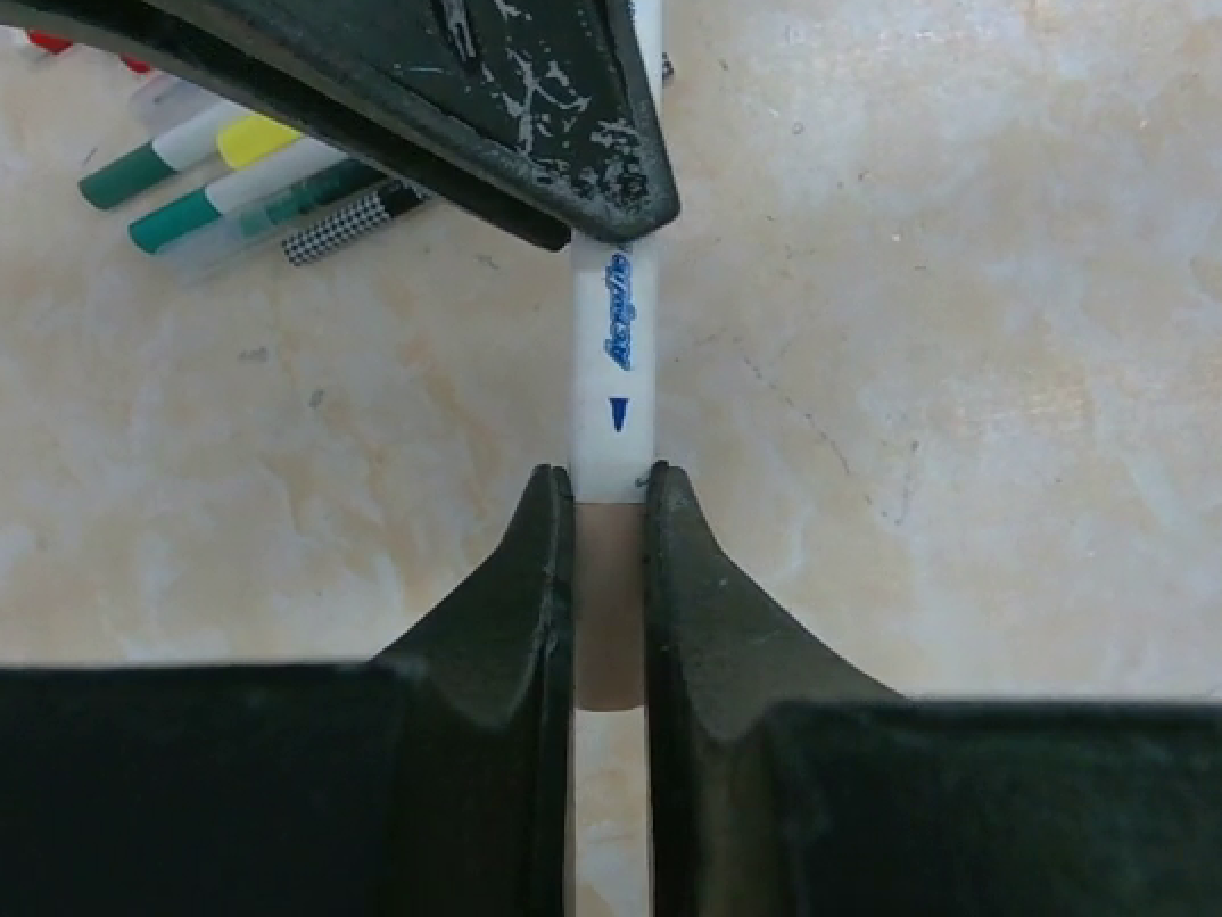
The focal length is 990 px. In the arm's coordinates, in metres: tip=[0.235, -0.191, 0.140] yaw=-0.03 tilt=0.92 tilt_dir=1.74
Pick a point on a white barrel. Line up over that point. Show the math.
White barrel: pixel (615, 349)
Spot straight below the gripper: (616, 498)
Error right in the image ≈ 0.001 m
Error up in the image ≈ 0.022 m
Image right, in the arm's axes = (cos(yaw), sin(yaw)) = (cos(-0.03), sin(-0.03)) = (1.000, -0.030)
Image up, in the arm's axes = (-sin(yaw), cos(yaw)) = (0.030, 1.000)
Move = error right × image right + error up × image up = 0.001 × (1.000, -0.030) + 0.022 × (0.030, 1.000) = (0.002, 0.022) m
Target = tip + move = (0.235, -0.191) + (0.002, 0.022) = (0.237, -0.169) m
Distance to move = √(0.002² + 0.022²) = 0.022 m
Lined up before moving (within 0.02 m)? 0.022 ≥ 0.02, so no
